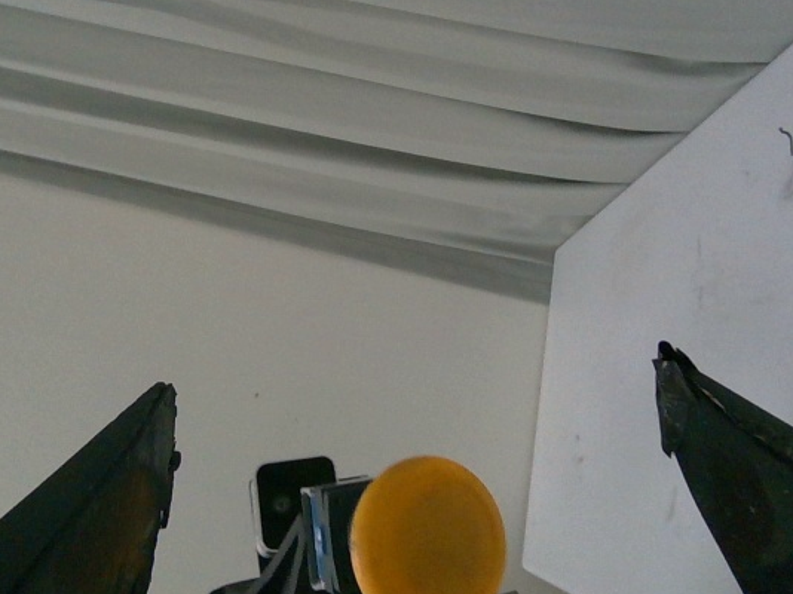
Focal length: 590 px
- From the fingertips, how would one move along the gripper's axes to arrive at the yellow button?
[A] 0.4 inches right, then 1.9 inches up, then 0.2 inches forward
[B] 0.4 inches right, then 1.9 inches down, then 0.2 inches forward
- [B]
